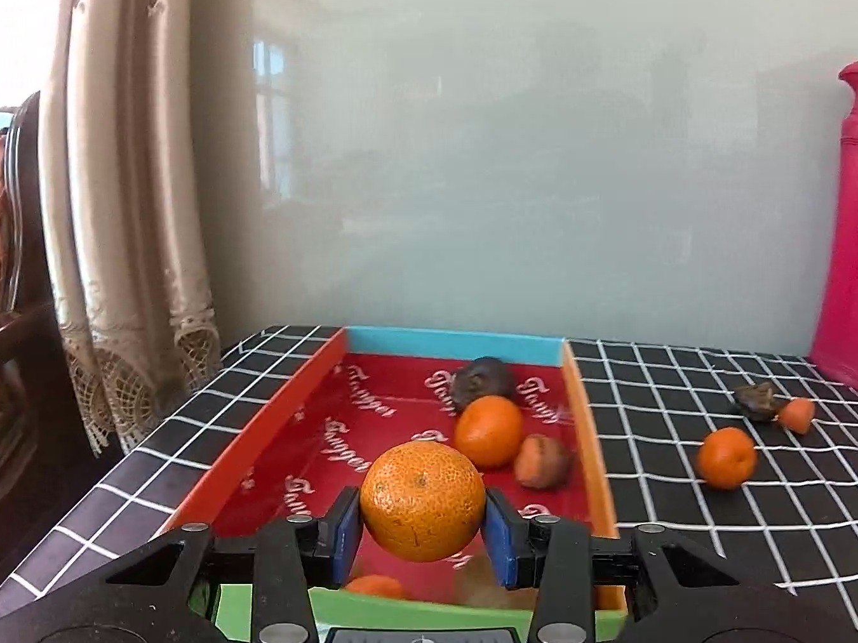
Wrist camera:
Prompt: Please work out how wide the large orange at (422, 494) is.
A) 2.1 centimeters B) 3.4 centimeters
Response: B)

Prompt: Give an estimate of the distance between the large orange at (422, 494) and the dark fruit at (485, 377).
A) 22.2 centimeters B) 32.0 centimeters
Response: A)

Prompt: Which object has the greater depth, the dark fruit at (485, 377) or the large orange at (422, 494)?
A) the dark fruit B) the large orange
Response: A)

